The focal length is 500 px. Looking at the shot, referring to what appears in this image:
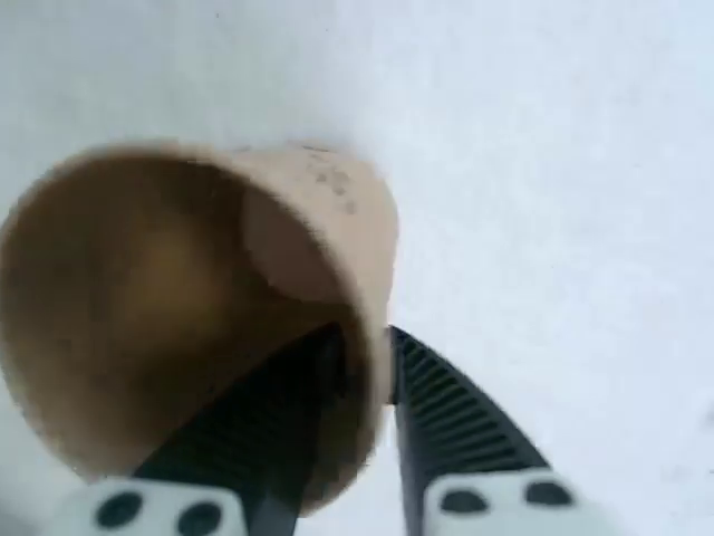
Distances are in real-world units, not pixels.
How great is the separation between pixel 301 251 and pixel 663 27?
0.131m

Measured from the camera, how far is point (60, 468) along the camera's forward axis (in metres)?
0.215

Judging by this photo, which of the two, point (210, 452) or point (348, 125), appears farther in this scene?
point (348, 125)

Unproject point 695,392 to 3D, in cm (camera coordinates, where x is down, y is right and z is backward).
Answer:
(4.9, 12.8, -19.7)

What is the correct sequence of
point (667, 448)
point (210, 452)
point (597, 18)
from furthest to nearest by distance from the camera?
1. point (667, 448)
2. point (597, 18)
3. point (210, 452)

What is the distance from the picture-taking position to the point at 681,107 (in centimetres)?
15.7

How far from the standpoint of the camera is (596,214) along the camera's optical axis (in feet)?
0.562

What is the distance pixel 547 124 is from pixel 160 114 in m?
0.122

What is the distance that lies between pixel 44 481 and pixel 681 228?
274 millimetres

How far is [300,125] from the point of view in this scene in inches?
6.31

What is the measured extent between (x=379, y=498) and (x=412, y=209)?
132 millimetres

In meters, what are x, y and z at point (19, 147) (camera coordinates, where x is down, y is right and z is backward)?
(-0.039, -0.113, -0.163)

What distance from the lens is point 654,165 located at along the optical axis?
16.5 centimetres

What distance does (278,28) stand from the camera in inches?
5.87

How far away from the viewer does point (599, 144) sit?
0.532 feet

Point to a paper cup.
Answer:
[169,303]

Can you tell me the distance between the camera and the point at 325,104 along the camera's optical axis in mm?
158
